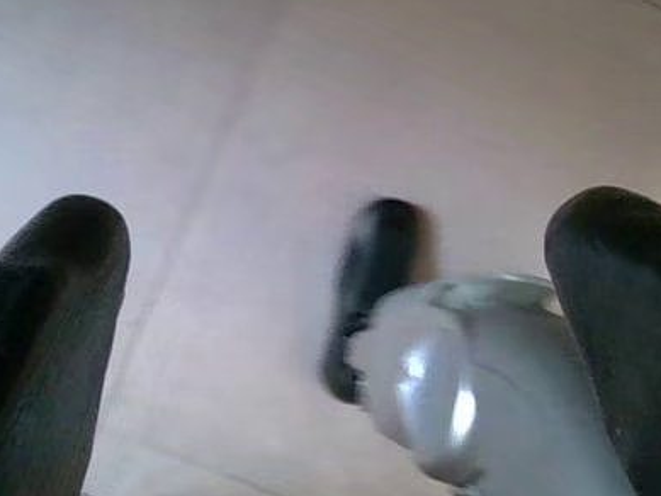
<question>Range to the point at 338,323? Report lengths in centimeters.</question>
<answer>65.0</answer>
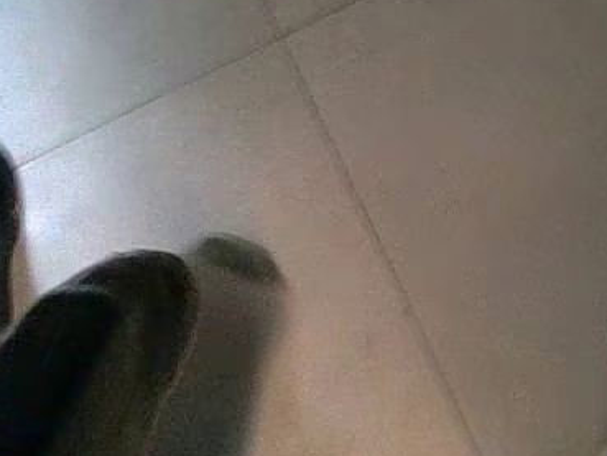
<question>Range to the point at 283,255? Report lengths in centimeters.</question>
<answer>62.9</answer>
